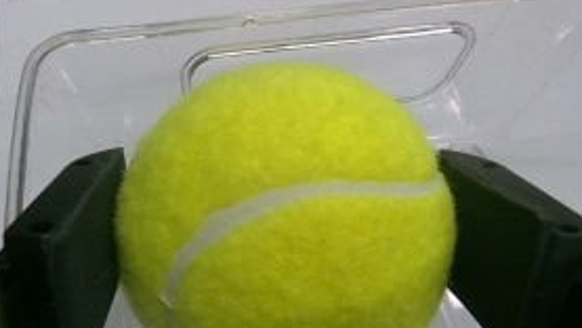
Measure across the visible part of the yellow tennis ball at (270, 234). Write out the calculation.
True size ~ 6.8 cm
Edge pixels: (118, 234), (454, 234)
Apparent size = 454 - 118 = 336 px
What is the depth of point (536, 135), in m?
0.195
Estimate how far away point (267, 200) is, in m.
0.076
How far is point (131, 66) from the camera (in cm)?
12.5
